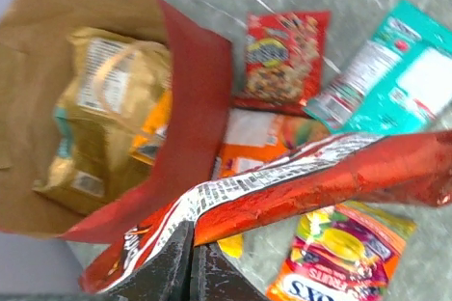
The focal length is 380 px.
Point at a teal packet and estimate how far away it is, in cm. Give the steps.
Position in the image: (411, 69)
Opposite edges: (360, 52), (433, 119)
Size in pixels = √((433 − 360)² + (119 − 52)²) = 99 px
Actual size ≈ 11.9 cm
Distance from the camera = focal length × actual size ÷ size in pixels = 380 × 11.9 ÷ 99 = 45.7 cm
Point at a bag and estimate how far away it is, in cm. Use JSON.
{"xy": [23, 74], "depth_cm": 45.9}
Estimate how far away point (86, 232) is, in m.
0.331
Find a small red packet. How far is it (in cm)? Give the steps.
Position in the image: (284, 50)
Opposite edges: (276, 110), (289, 13)
Size in pixels = √((289 − 276)² + (110 − 13)²) = 98 px
Actual size ≈ 13.0 cm
Distance from the camera = focal length × actual size ÷ size in pixels = 380 × 13.0 ÷ 98 = 50.4 cm
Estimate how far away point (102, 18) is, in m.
0.467
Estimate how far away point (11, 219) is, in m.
0.407
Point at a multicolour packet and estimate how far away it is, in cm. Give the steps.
Position in the image: (349, 245)
Opposite edges: (294, 238), (388, 283)
Size in pixels = √((388 − 294)² + (283 − 238)²) = 104 px
Actual size ≈ 12.0 cm
Distance from the camera = focal length × actual size ÷ size in pixels = 380 × 12.0 ÷ 104 = 43.8 cm
